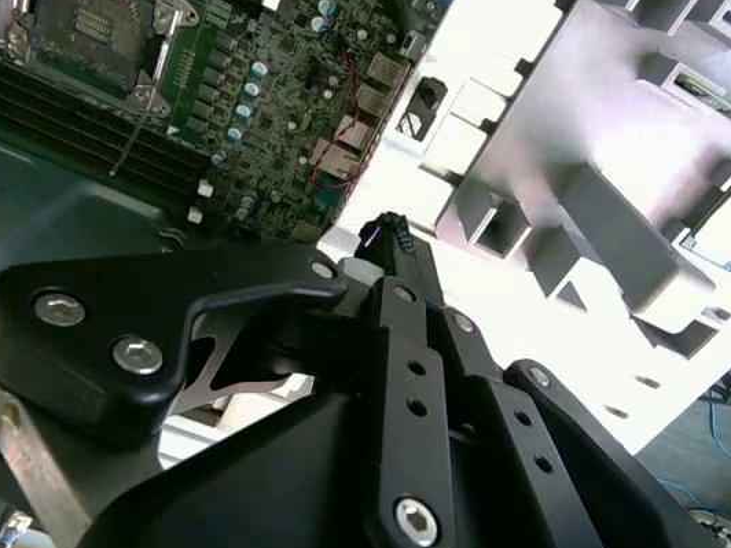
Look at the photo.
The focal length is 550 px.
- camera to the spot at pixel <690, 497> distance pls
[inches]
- 69.4 inches.
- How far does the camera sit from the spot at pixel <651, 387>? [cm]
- 46.4 centimetres.
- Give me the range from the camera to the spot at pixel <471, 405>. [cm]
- 10.1 centimetres.
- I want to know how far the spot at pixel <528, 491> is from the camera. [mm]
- 78 millimetres.
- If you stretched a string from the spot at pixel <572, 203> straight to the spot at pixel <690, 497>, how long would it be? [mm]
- 1863 millimetres.
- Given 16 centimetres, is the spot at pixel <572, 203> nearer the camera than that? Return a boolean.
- False
